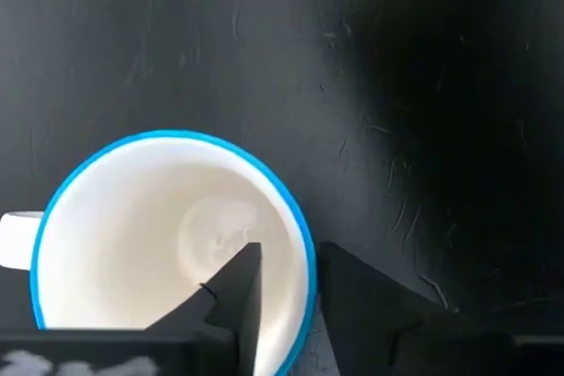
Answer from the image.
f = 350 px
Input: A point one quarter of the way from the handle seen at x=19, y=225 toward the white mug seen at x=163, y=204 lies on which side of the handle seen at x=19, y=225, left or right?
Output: Right
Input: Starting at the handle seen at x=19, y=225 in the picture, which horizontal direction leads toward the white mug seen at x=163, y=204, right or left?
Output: Right
